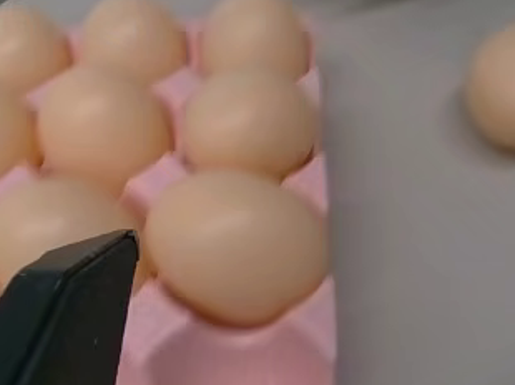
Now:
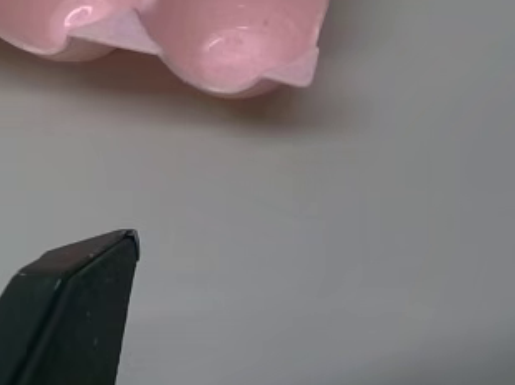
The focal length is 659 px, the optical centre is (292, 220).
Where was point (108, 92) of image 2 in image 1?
out of view
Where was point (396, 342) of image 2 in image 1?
out of view
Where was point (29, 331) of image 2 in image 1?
on the gripper
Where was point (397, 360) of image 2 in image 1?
out of view
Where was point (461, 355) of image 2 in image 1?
out of view
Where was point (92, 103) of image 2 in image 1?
out of view
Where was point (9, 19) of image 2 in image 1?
out of view
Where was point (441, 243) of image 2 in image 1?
out of view
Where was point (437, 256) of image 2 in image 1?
out of view
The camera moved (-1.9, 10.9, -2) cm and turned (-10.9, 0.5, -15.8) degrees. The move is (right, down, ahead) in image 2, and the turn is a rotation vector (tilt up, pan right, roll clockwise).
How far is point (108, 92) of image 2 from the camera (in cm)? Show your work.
Same point in image 1: out of view, so can't triangulate
Depth: about 17.2 cm
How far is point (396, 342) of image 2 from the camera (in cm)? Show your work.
Same point in image 1: out of view, so can't triangulate
Depth: about 14.8 cm
